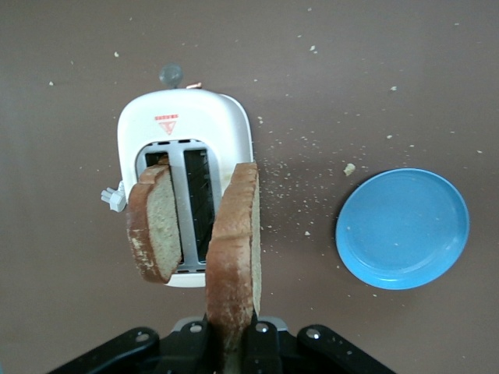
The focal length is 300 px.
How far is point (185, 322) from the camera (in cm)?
12.2
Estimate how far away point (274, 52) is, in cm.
43.2
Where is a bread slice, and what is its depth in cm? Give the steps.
Position in the image: (151, 213)
Endpoints: (145, 170), (159, 282)
Apparent size = sqrt((159 - 145)^2 + (282 - 170)^2) = 113 px
Actual size: about 10.6 cm
Distance from the camera = focal length * actual size / apparent size = 300 * 10.6 / 113 = 28.1 cm
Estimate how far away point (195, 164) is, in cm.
32.7
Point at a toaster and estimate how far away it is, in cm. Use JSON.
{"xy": [196, 126], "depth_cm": 30.3}
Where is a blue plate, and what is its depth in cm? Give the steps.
Position in the image: (402, 227)
Endpoints: (341, 259), (462, 198)
Apparent size = sqrt((462 - 341)^2 + (259 - 198)^2) = 136 px
Actual size: about 19.8 cm
Distance from the camera = focal length * actual size / apparent size = 300 * 19.8 / 136 = 43.7 cm
